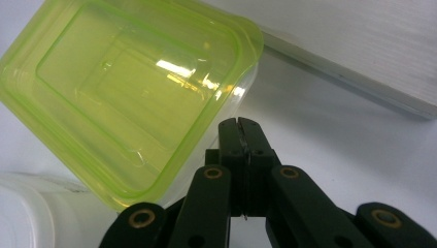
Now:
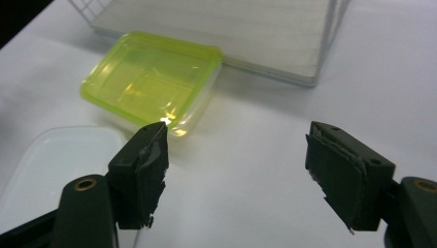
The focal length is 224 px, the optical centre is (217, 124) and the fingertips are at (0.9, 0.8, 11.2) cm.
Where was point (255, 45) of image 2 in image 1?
[323, 13]
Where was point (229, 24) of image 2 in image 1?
out of view
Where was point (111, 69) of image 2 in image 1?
[55, 34]
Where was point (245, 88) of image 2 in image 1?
[292, 98]
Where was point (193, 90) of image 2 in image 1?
[198, 118]
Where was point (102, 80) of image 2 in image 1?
[37, 58]
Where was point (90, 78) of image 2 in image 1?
[14, 57]
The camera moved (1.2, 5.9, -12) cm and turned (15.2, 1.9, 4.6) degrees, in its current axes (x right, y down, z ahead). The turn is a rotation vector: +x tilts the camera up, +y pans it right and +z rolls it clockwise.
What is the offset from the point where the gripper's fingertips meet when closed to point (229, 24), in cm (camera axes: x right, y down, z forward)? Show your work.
Match in image 1: out of view, so can't triangulate
Depth: about 29.9 cm
Right of the camera = (x - centre x) * depth / focal length = (229 - 217) * 29.9 / 224 = 1.6 cm
Down from the camera = (y - centre y) * depth / focal length = (24 - 124) * 29.9 / 224 = -13.3 cm
Offset = (right, down, depth) - fingertips = (1.6, -13.3, 29.9) - (0.9, 0.8, 11.2) = (0.7, -14.1, 18.7) cm
Between the fingers? no
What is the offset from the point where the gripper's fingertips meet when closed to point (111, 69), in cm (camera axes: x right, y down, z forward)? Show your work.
Match in image 1: (55, 34)
Lens distortion: small
Without the rotation = (55, 34) rotated by (-15.2, -1.9, -4.6) degrees = (49, 109)
Parallax in x = 49 - 111 = -62 px
Pixels from centre = 49 - 217 = -168 px
Depth = (focal length * move right - pixels from centre * move ahead) / parallax = (224 * 1.2 - (-168) * (-12)) / (-62) = (268.8 - 2016) / (-62) = -1747.2 / (-62) = 28.2 cm
Right of the camera = (x - centre x) * depth / focal length = (111 - 217) * 28.2 / 224 = -13.3 cm
Down from the camera = (y - centre y) * depth / focal length = (69 - 124) * 28.2 / 224 = -6.9 cm
Offset = (right, down, depth) - fingertips = (-13.3, -6.9, 28.2) - (0.9, 0.8, 11.2) = (-14.2, -7.7, 17.0) cm
Between the fingers? no
